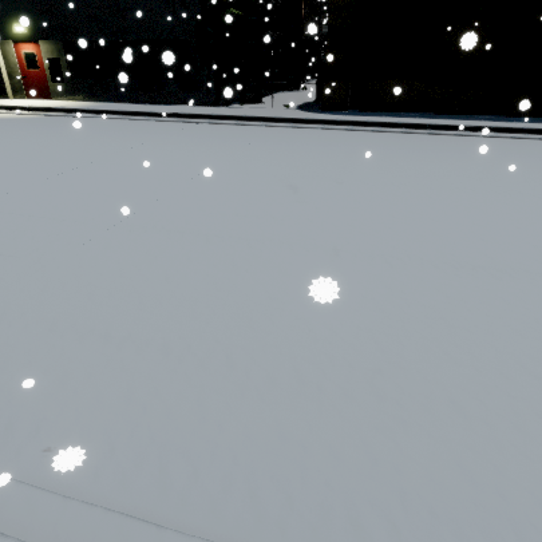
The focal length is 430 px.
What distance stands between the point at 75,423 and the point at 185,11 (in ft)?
60.3

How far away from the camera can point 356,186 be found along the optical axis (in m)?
8.97

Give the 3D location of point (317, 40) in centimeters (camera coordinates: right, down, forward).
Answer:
(366, -1835, 3650)

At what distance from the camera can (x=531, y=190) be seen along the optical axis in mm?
8877

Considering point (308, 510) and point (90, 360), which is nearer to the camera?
point (308, 510)

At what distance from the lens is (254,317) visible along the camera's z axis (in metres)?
4.46

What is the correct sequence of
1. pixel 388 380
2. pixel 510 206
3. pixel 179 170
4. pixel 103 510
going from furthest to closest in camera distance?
pixel 179 170, pixel 510 206, pixel 388 380, pixel 103 510

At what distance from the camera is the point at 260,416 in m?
3.20

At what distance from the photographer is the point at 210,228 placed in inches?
268

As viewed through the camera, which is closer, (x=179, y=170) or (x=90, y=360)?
(x=90, y=360)

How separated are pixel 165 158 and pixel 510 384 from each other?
9639mm

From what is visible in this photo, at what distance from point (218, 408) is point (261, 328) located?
1.17 meters

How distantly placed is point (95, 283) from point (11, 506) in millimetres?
3044

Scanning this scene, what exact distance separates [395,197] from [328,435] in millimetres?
6178

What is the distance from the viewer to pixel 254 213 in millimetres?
7421

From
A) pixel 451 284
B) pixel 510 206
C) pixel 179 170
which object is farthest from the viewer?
pixel 179 170

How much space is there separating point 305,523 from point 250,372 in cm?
143

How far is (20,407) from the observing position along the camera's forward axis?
3.22 meters

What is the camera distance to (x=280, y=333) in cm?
422

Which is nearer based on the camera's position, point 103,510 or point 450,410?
point 103,510

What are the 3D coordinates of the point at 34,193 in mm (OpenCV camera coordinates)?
(-4637, -1485, 8334)

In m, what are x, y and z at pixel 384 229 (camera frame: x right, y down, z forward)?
(1.76, -0.62, 6.85)

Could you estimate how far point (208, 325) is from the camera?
4322 millimetres
